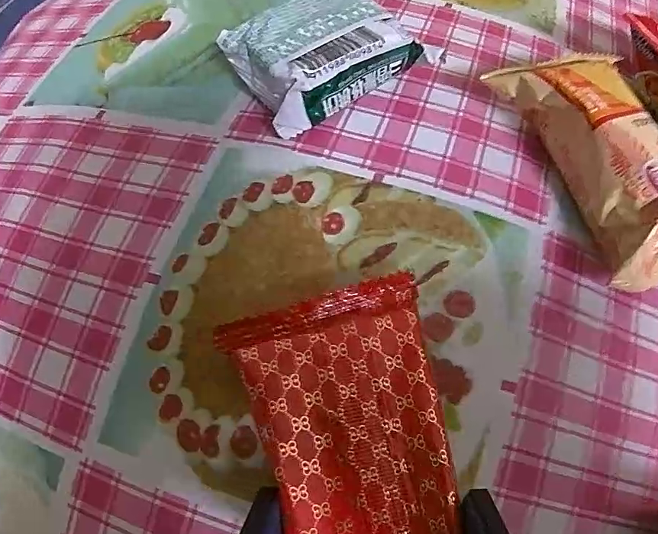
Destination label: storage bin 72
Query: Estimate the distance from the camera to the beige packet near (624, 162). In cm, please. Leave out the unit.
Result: 12.7
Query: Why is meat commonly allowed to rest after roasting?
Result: Resting allows the juices to settle, so that less liquid is lost when the meat is carved.
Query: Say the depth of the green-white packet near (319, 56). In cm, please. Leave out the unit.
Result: 15.7
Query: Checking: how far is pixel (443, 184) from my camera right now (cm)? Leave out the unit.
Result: 16.3
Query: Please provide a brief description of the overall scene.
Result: Several wrapped packets lie on a surface covered with a pink and white checked cloth that is printed with pictures of food. A red packet with a gold pattern is in the foreground, with dark gripper tips beside it at the bottom edge. A green and white packet and a beige packet lie farther back, and part of another red item shows at the upper right.
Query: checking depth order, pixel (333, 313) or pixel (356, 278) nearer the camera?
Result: pixel (333, 313)
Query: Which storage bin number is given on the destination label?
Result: The destination label gives storage bin 72.
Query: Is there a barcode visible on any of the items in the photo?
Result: Yes, a barcode is visible on one of the packets.
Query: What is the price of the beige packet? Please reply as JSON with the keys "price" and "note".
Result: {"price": null, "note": "The price cannot be determined from the photo."}
